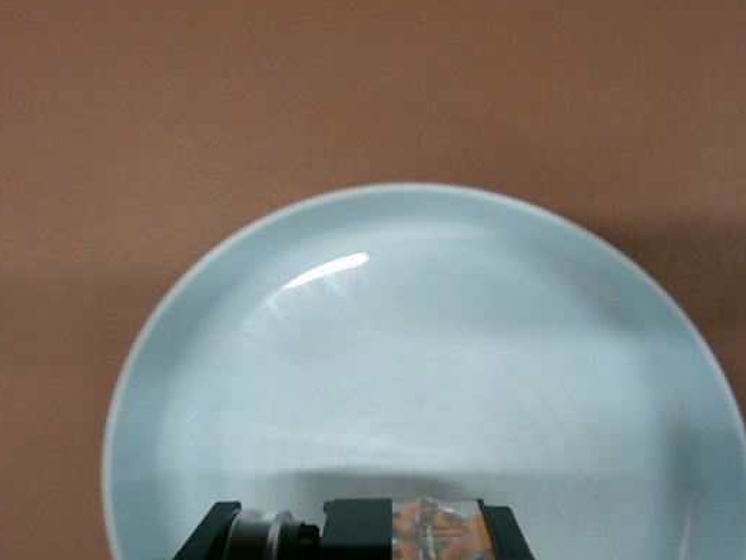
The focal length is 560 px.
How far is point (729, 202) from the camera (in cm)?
15.4
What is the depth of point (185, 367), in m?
0.170
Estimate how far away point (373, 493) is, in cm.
17.3
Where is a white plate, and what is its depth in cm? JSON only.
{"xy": [441, 341], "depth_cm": 16.3}
